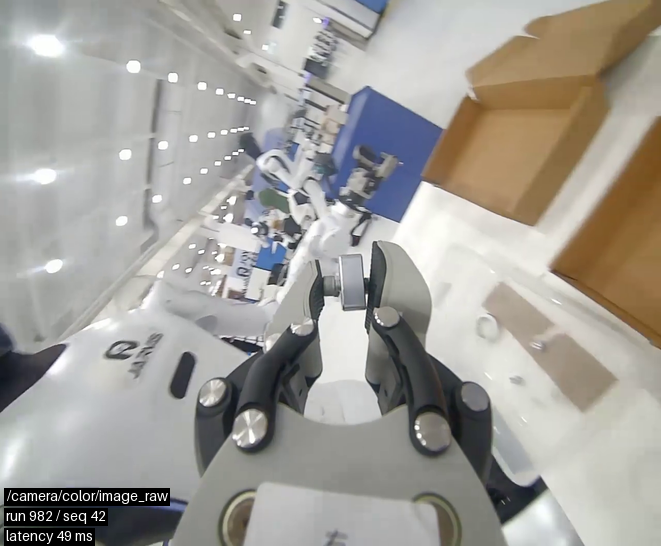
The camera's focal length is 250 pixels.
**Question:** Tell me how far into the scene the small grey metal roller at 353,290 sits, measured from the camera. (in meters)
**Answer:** 0.12 m.

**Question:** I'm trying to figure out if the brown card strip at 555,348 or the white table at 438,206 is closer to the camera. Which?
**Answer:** The brown card strip.

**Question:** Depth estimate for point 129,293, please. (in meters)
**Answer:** 4.44 m.

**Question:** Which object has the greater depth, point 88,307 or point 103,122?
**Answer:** Point 88,307.

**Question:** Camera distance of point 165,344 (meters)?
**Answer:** 0.33 m.

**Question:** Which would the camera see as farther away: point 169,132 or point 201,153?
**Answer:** Point 201,153.

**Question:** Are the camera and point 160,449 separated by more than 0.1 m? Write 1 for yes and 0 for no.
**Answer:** 1

